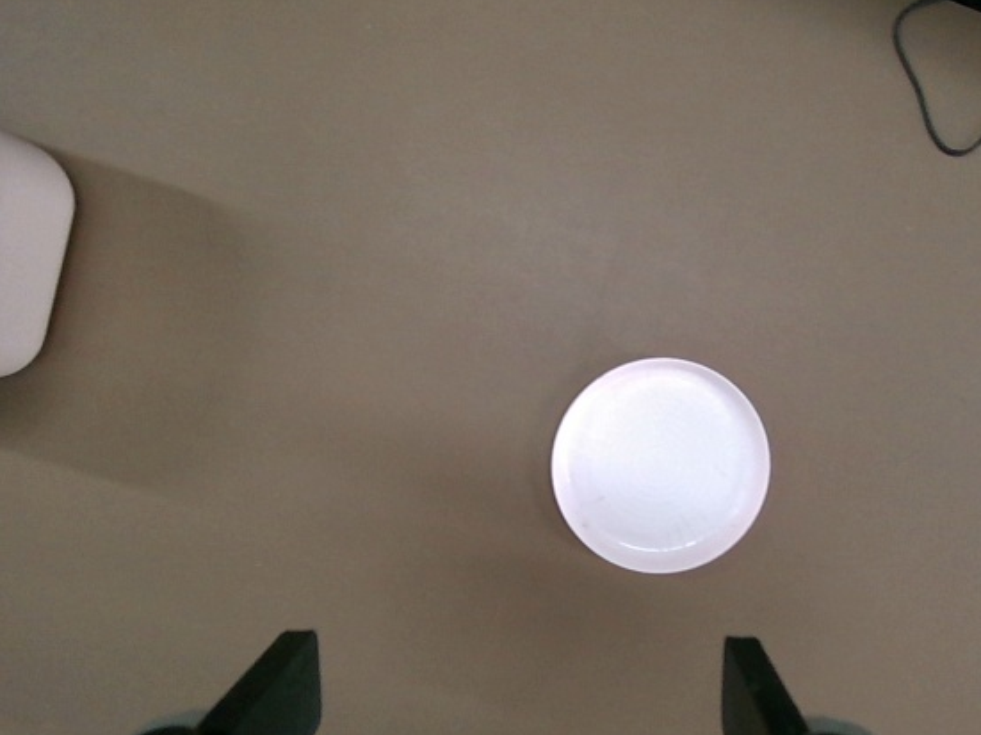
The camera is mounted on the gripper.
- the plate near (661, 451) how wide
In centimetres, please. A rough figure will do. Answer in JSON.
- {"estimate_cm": 19}
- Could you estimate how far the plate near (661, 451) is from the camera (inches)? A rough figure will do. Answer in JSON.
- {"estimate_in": 24}
